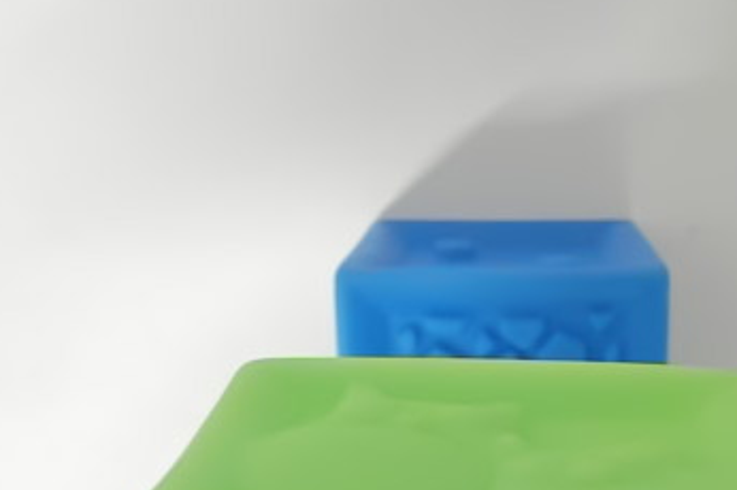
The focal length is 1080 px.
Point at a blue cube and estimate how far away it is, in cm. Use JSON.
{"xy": [499, 290], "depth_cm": 17.2}
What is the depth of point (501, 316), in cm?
17.3
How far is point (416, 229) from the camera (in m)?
0.212
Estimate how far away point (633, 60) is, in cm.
21.0
